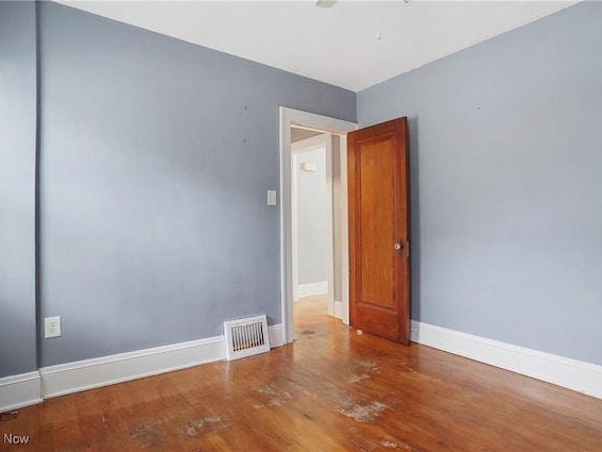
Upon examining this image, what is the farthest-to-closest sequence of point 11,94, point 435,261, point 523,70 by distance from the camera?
point 435,261, point 523,70, point 11,94

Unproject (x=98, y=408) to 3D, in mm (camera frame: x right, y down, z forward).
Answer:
(-1205, 1087, 2244)

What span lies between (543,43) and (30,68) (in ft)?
11.0

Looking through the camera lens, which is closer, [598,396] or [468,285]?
[598,396]

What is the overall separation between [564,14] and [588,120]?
0.75m

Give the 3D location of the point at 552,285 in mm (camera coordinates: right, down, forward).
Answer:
(1738, 410, 2524)

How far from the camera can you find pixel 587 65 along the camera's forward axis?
7.70ft

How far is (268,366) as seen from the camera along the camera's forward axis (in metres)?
2.89

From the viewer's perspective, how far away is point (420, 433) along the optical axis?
193cm

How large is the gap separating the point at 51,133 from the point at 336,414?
8.06 ft

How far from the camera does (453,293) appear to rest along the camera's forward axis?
315 centimetres

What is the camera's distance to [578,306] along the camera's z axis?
241 centimetres

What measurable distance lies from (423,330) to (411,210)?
111 cm

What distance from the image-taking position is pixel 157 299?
110 inches

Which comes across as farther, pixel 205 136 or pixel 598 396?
pixel 205 136

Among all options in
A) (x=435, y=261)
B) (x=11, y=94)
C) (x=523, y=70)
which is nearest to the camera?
(x=11, y=94)

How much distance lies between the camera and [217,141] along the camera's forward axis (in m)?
3.06

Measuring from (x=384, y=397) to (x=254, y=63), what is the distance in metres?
2.83

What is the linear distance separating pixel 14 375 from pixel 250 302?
1.61m

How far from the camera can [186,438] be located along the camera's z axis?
75.6 inches

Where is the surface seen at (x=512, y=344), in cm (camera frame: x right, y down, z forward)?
(158, 88, 274)

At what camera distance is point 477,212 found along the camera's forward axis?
117 inches

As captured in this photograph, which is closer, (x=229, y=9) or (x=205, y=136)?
(x=229, y=9)
